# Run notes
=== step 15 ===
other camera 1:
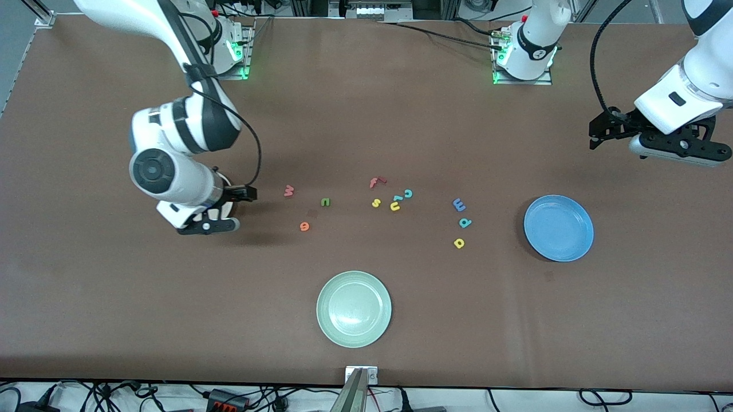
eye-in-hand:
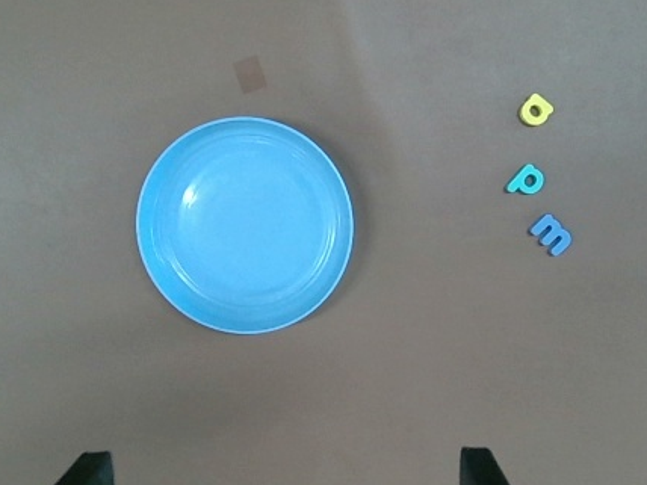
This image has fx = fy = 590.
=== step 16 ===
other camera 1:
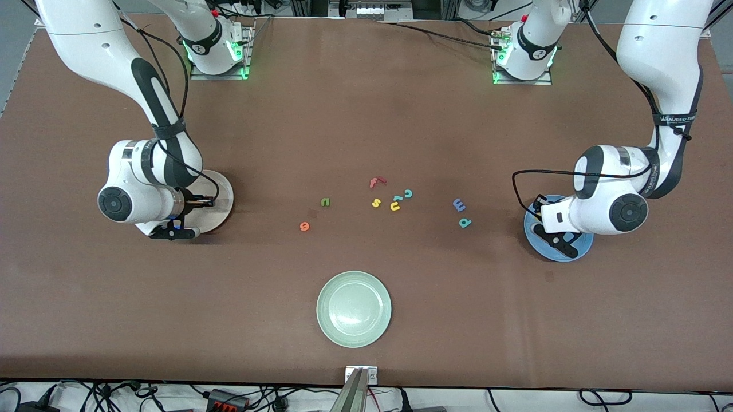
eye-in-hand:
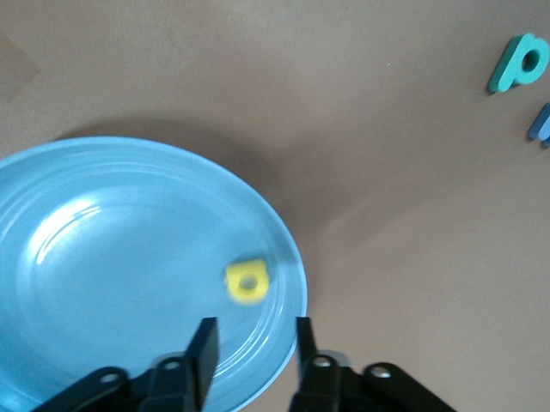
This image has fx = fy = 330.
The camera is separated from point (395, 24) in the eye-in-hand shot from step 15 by 53.0cm.
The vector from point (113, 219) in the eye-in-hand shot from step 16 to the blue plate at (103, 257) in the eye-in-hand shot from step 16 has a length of 2.5cm.
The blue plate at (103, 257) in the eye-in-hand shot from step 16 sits 18.8cm from the camera.
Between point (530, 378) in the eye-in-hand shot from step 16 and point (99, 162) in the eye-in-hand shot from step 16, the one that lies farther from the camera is point (530, 378) in the eye-in-hand shot from step 16.
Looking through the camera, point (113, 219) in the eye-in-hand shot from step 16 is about 18.1cm away.
